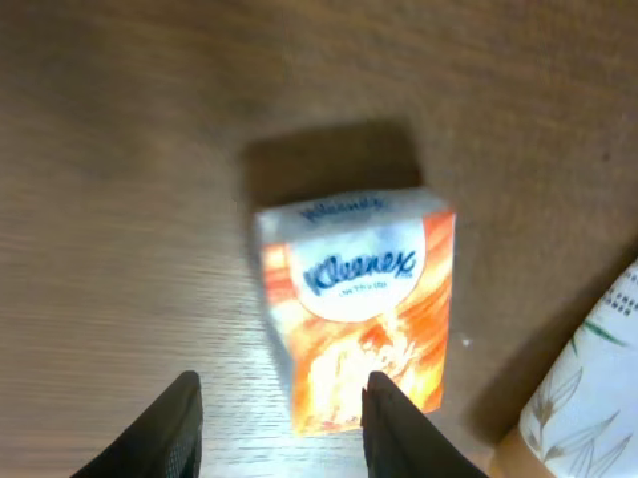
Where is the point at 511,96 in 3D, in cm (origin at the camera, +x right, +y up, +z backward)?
(5.7, 4.3, -13.5)

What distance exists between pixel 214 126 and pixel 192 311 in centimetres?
6.1

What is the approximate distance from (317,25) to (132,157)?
59mm

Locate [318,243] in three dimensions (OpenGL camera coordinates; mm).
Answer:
(0, -1, -110)

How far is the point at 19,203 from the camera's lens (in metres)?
0.11

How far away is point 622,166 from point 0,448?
24.0 cm

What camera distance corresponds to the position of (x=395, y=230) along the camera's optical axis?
0.11 meters

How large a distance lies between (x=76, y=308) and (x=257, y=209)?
6.4 centimetres

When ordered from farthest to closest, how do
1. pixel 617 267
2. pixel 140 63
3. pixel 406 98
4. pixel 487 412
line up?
1. pixel 487 412
2. pixel 617 267
3. pixel 406 98
4. pixel 140 63

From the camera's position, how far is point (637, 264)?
177mm

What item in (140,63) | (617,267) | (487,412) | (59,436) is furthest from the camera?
(487,412)

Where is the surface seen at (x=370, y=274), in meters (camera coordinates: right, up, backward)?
(0.013, -0.009, -0.116)

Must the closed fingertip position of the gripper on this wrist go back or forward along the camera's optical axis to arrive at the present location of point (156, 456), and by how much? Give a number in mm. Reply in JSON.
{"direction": "back", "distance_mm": 32}

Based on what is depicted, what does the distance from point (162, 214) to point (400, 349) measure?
3.21 inches

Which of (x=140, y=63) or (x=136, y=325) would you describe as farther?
(x=136, y=325)

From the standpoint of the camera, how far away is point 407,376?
0.459ft

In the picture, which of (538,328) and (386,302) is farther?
(538,328)

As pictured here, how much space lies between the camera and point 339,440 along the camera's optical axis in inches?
7.38

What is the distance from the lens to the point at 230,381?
0.512ft

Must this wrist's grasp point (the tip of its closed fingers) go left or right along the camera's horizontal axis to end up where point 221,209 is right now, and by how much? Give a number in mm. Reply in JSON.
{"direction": "left", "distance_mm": 20}

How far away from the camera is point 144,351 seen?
14.0 centimetres

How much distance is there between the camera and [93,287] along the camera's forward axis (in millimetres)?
125

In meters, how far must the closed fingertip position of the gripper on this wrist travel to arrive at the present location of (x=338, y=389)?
0.04

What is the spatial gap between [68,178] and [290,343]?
0.07 metres

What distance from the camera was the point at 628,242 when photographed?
176 millimetres

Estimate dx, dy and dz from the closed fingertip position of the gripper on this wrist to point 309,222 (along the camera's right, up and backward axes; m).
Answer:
(0.007, 0.039, -0.019)
